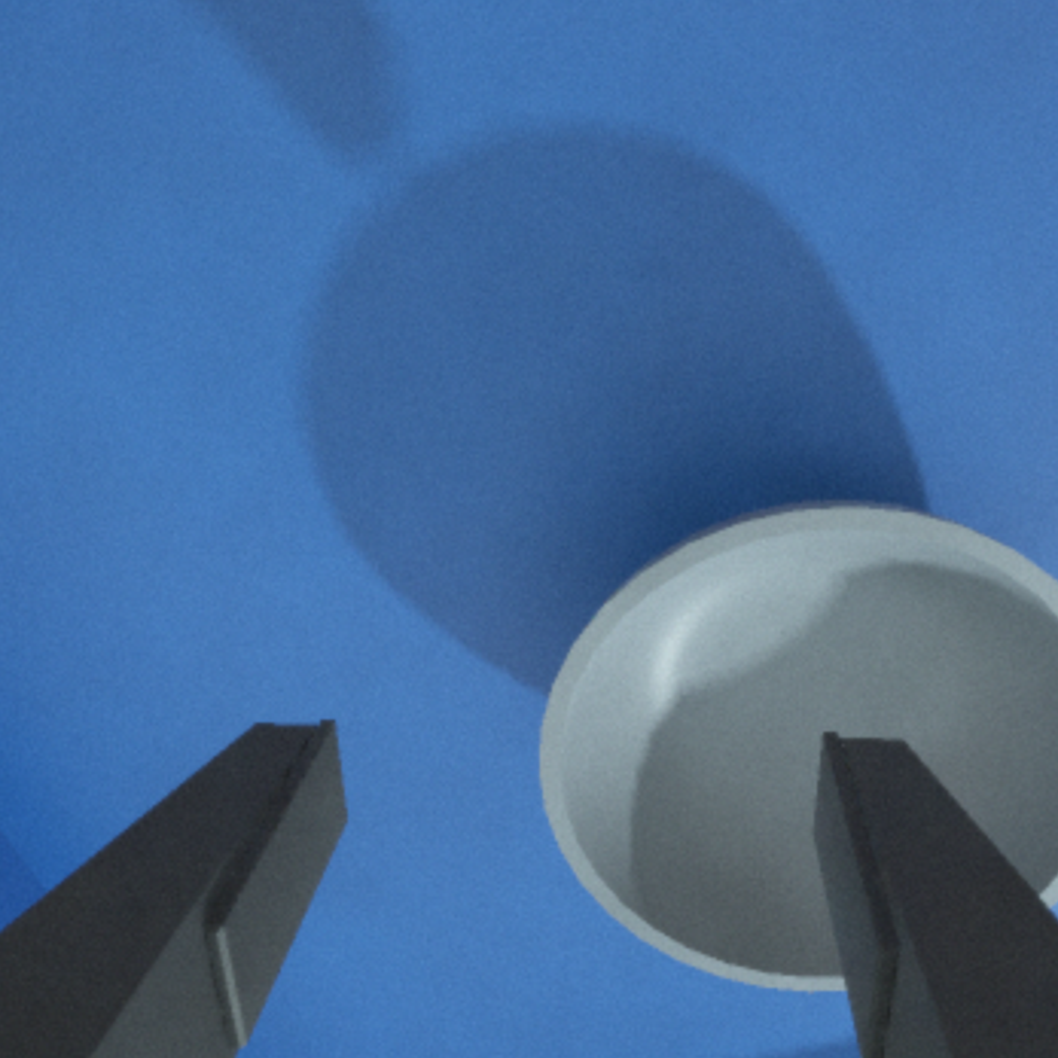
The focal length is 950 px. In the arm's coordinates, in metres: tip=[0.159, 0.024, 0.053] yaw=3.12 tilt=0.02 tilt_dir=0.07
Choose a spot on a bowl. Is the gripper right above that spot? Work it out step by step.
Bowl: pixel (788, 663)
Spot straight below the gripper: (596, 660)
Gap right in the image ≈ 0.030 m
Gap up in the image ≈ -0.008 m
Image right, in the arm's axes = (cos(yaw), sin(yaw)) = (cos(3.12), sin(3.12)) = (-1.000, 0.022)
Image up, in the arm's axes = (-sin(yaw), cos(yaw)) = (-0.022, -1.000)
Move = gap right × image right + gap up × image up = 0.030 × (-1.000, 0.022) + (-0.008) × (-0.022, -1.000) = (-0.030, 0.009) m
Target = tip + move = (0.159, 0.024) + (-0.030, 0.009) = (0.129, 0.033) m
Distance to move = √((-0.030)² + 0.009²) = 0.031 m
Lined up (within 0.02 m)? 0.031 ≥ 0.02, so no
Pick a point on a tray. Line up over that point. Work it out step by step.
Tray: pixel (589, 260)
Spot straight below the gripper: (596, 660)
Gap right in the image ≈ -0.002 m
Gap up in the image ≈ 0.055 m
Image right, in the arm's axes = (cos(yaw), sin(yaw)) = (cos(3.12), sin(3.12)) = (-1.000, 0.022)
Image up, in the arm's axes = (-sin(yaw), cos(yaw)) = (-0.022, -1.000)
Move = gap right × image right + gap up × image up = -0.002 × (-1.000, 0.022) + 0.055 × (-0.022, -1.000) = (0.001, -0.055) m
Target = tip + move = (0.159, 0.024) + (0.001, -0.055) = (0.160, -0.031) m
Distance to move = √(0.001² + (-0.055)²) = 0.055 m
Lined up before moving (within 0.02 m)? 0.055 ≥ 0.02, so no
